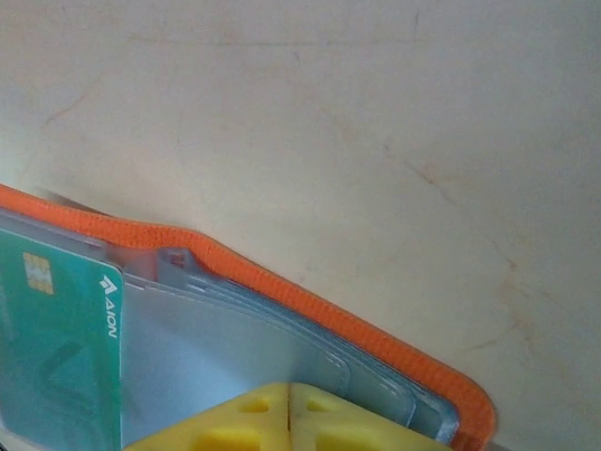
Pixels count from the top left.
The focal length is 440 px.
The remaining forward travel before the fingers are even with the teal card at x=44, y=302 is 2.8 centimeters.
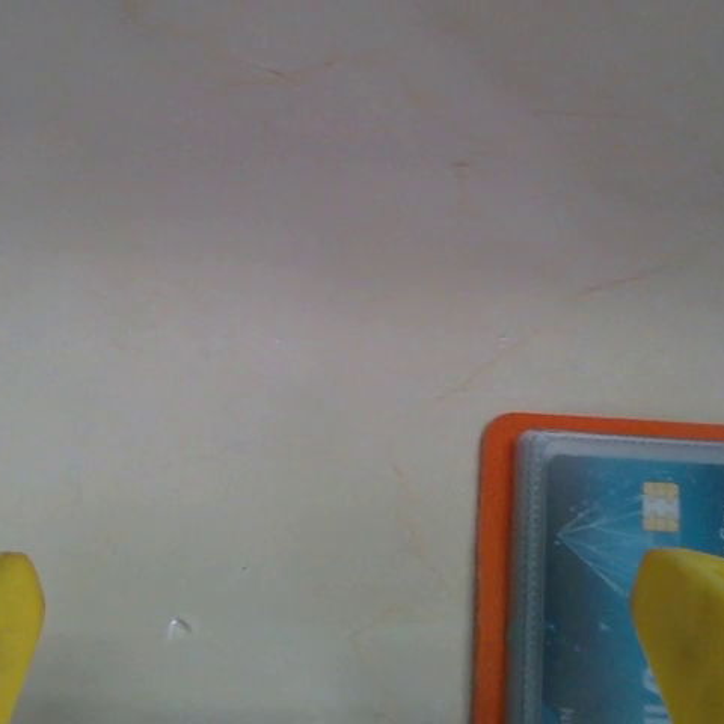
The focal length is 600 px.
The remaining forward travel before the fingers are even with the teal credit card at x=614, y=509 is 3.7 centimeters.
